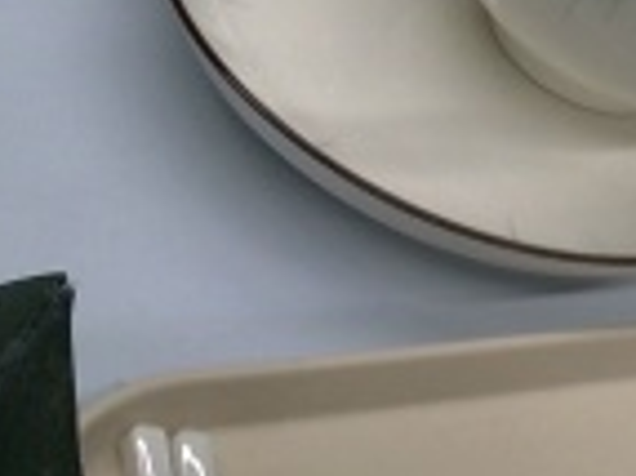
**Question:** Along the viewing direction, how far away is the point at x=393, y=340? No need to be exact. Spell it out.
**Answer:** Twenty-one centimetres.

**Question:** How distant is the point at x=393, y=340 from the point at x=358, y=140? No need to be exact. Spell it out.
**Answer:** Five centimetres.

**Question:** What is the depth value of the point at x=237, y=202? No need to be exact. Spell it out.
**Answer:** Twenty-two centimetres.

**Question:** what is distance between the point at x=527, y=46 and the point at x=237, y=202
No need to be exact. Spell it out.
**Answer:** Eight centimetres.

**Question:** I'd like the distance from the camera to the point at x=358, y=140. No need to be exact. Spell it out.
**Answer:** Twenty-three centimetres.

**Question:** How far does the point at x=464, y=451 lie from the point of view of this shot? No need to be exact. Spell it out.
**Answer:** Nineteen centimetres.

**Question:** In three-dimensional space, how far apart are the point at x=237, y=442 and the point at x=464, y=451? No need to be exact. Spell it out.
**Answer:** Five centimetres.

